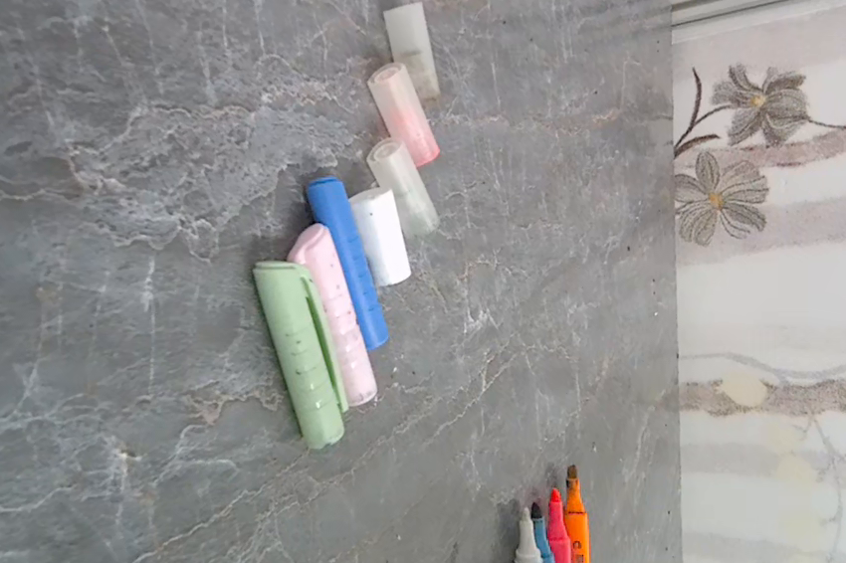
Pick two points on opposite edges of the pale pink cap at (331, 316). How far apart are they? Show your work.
Real size ≈ 5.8 cm
Edges: (304, 231), (359, 405)
Apparent size = √((359 − 304)² + (405 − 231)²) = 182 px
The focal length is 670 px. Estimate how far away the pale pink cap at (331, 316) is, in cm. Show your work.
Distance from the camera = focal length × real size / apparent size = 670 × 5.8 / 182 = 21.4 cm
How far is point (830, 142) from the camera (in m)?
0.705
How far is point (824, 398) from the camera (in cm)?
70.8
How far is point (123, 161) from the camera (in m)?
0.164
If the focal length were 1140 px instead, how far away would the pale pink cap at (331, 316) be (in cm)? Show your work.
Distance from the camera = focal length × real size / apparent size = 1140 × 5.8 / 182 = 36.3 cm
